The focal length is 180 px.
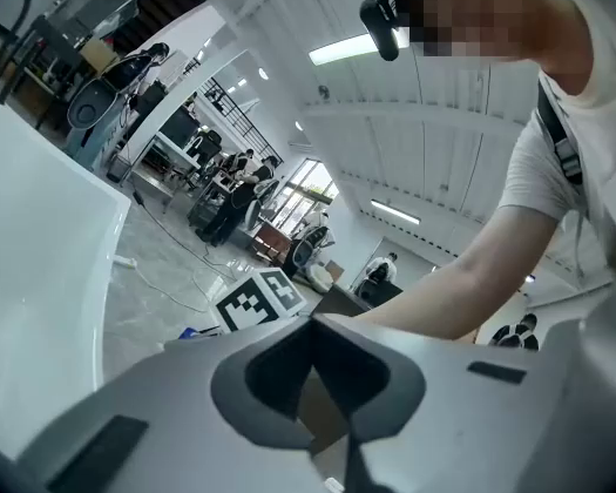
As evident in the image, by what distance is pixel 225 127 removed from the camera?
6336 millimetres

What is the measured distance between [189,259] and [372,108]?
109.53 inches

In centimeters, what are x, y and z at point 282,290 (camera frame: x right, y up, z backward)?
(-3.0, -5.2, -20.5)

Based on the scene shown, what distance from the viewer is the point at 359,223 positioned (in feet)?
16.244

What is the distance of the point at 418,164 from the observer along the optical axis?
2333 millimetres

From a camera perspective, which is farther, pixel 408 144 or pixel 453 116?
pixel 408 144

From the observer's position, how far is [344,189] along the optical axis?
4.472 metres

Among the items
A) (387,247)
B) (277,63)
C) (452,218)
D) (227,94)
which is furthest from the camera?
(227,94)

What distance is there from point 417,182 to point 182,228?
3.759 m

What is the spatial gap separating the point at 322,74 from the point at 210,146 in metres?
2.184

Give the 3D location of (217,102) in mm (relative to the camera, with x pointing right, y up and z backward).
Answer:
(-3905, 6011, -5629)

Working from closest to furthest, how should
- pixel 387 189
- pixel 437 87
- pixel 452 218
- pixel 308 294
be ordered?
1. pixel 437 87
2. pixel 452 218
3. pixel 387 189
4. pixel 308 294

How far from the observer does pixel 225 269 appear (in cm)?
205.8

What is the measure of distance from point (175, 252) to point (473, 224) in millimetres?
4181

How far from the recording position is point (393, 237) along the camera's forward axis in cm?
440.7

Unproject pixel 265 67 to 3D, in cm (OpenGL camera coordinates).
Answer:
(-67.5, 274.6, -191.4)

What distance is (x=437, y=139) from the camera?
1709 mm

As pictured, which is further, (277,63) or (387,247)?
(387,247)

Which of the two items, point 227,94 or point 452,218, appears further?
point 227,94

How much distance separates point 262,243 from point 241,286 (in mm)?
3482

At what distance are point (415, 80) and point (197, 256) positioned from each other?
9.957 feet

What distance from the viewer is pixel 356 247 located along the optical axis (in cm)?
486.7

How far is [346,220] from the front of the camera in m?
5.171
